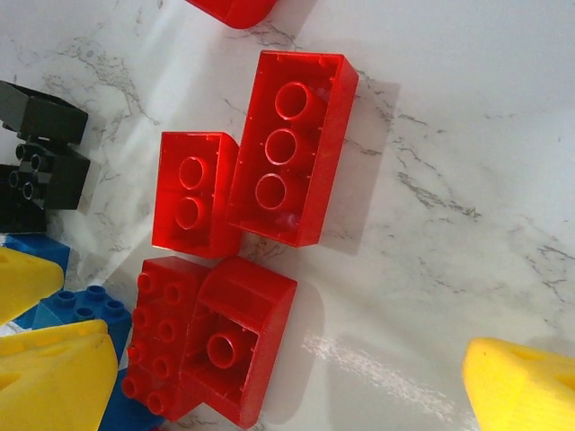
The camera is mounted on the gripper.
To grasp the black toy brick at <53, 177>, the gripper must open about 4cm.
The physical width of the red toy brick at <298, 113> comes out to 4cm.
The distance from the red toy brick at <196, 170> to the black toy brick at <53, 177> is 10cm.
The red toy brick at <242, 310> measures 3cm across.
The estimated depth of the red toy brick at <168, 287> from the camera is 14cm.
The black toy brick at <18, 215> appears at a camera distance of 20cm.
